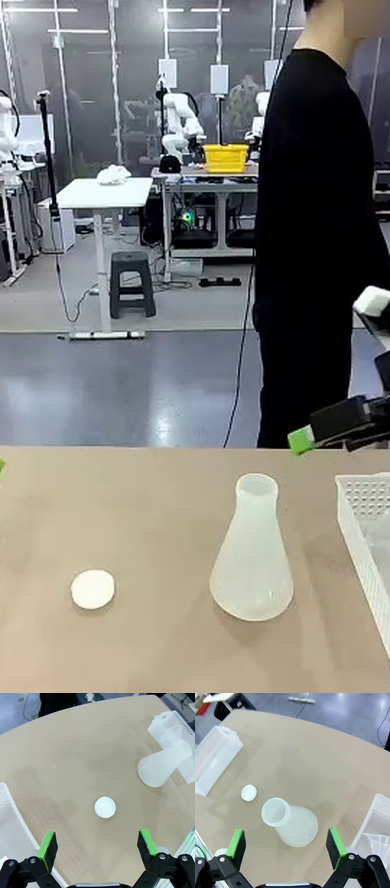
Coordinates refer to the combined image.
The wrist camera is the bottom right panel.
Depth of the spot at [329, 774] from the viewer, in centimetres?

41.3 centimetres

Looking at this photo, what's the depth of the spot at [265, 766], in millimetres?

491 millimetres

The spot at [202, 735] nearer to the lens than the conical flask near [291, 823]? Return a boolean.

false

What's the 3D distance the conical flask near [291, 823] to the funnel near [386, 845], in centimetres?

25.4 centimetres

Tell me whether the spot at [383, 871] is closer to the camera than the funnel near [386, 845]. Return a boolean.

true

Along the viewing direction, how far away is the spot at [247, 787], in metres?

0.468 metres

